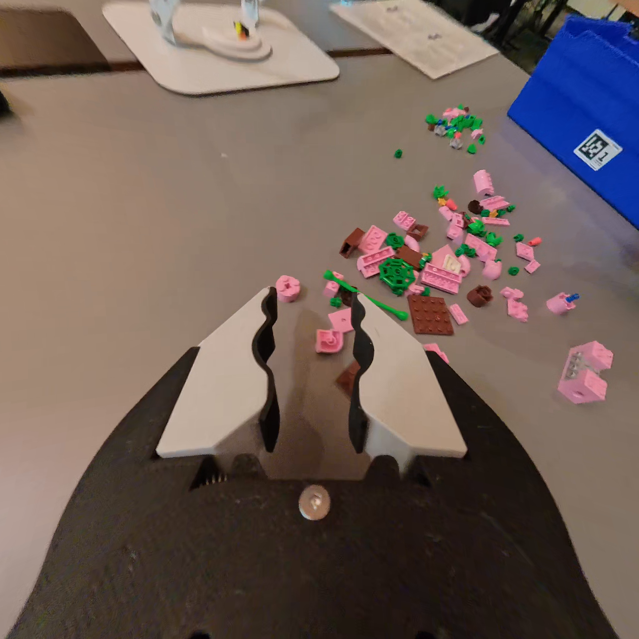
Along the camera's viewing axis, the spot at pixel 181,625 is 37 millimetres out.
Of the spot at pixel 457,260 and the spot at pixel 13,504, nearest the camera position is the spot at pixel 13,504.
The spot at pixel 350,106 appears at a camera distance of 319 millimetres.
